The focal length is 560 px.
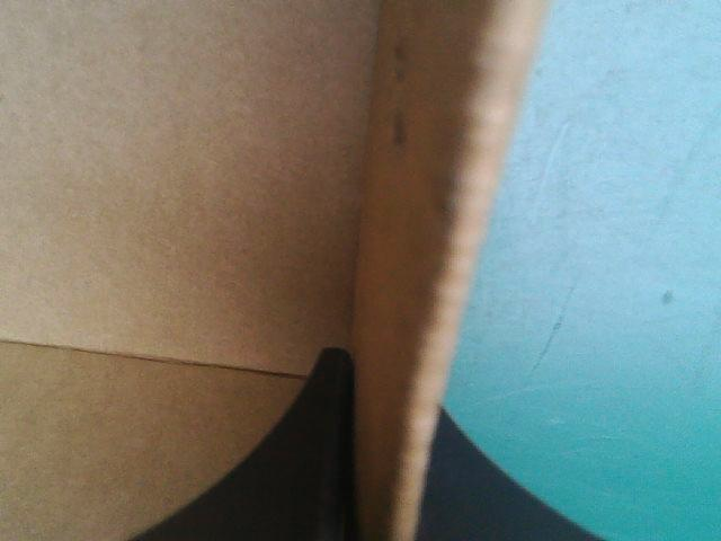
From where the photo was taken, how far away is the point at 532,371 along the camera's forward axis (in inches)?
7.57

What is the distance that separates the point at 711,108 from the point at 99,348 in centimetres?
20.9

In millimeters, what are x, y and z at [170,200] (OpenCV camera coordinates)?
(-59, -14, 174)

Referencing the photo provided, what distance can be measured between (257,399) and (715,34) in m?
0.18

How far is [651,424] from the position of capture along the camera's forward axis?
0.20 m

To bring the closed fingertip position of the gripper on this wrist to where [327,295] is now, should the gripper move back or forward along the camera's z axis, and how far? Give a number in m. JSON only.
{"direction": "forward", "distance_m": 0.060}

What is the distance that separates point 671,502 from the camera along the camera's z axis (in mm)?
205

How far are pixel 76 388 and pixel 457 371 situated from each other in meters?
0.12

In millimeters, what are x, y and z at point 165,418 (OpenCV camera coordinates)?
(-60, 54, 173)

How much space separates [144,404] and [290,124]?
9.8 centimetres

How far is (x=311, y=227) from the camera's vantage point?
17.7cm

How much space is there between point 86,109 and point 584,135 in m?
0.15

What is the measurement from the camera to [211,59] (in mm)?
164

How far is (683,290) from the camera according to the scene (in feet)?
0.61

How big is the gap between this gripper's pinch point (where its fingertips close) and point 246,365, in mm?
76

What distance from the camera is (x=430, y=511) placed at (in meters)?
0.07

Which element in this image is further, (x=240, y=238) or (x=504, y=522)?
(x=240, y=238)

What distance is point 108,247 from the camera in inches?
6.97

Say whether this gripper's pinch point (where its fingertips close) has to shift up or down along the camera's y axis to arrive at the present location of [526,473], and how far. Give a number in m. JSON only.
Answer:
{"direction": "down", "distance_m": 0.050}

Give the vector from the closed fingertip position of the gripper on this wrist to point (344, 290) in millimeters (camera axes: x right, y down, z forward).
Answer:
(-6, -17, 59)

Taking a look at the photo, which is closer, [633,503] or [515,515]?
[515,515]

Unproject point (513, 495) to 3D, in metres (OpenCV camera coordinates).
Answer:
(0.019, 0.031, 0.070)

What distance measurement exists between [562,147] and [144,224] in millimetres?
133

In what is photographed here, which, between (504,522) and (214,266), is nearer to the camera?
(504,522)

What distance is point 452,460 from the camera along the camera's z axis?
0.257 ft
